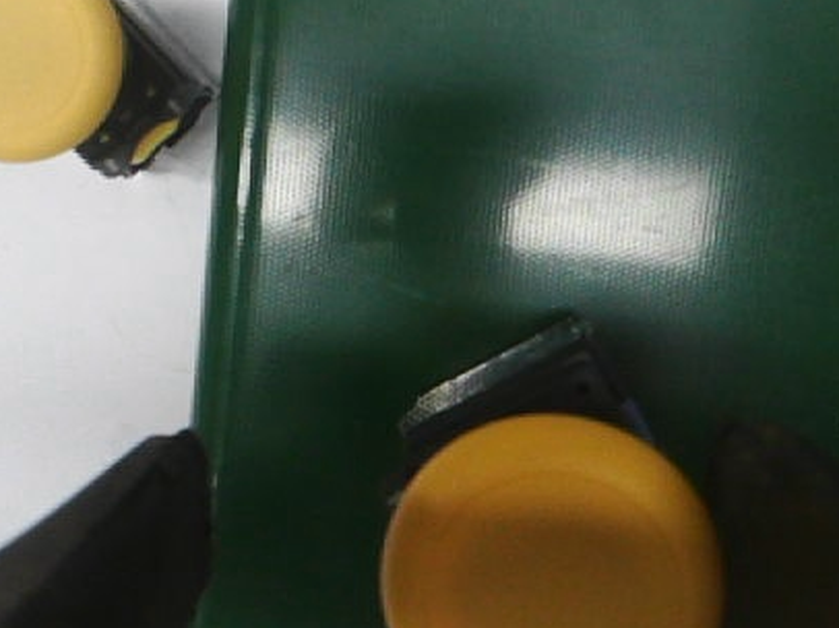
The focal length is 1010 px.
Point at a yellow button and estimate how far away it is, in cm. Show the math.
Location: (550, 585)
Edge pixels: (383, 584), (720, 584)
Apparent size = 720 − 383 = 337 px
Physical size ≈ 4.1 cm
Depth = focal length × physical size / apparent size = 1010 × 4.1 / 337 = 12.3 cm
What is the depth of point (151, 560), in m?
0.106
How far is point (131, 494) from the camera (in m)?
0.105
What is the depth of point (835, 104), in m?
0.182
